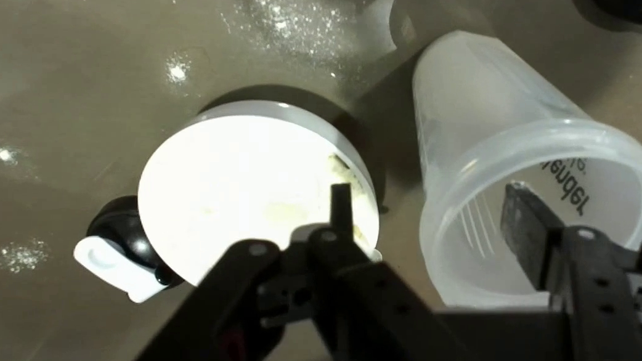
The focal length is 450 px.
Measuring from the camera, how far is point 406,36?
0.31 meters

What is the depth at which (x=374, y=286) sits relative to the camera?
0.312ft

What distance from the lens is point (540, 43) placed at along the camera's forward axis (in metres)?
0.30

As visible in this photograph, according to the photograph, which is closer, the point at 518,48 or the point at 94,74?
the point at 518,48

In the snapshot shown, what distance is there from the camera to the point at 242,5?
306 millimetres

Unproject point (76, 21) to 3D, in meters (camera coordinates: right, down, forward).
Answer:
(-0.170, -0.111, 0.324)

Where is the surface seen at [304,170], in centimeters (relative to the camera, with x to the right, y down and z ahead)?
(-1.1, -0.7, 31.6)

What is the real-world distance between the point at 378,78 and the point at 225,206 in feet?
0.48

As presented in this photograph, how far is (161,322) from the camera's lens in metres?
0.49

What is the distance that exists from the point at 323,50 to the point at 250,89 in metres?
0.06

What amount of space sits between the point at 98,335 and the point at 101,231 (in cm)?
19.4

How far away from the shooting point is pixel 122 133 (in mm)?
370

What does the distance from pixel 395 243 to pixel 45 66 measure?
31.1 centimetres

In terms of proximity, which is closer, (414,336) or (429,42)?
(414,336)

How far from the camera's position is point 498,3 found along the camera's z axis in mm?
289

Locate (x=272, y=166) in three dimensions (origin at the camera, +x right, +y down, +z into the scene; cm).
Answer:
(-3.3, -1.0, 31.3)

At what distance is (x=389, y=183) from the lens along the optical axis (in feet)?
1.23

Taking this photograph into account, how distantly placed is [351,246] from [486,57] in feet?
0.56

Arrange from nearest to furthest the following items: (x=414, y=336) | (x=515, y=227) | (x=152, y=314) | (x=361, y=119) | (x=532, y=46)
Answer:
1. (x=414, y=336)
2. (x=515, y=227)
3. (x=532, y=46)
4. (x=361, y=119)
5. (x=152, y=314)

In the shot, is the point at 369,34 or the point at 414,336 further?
the point at 369,34

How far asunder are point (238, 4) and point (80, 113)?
0.16 metres

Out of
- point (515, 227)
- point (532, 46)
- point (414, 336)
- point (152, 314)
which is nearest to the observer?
point (414, 336)

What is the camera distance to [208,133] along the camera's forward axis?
28.5 centimetres
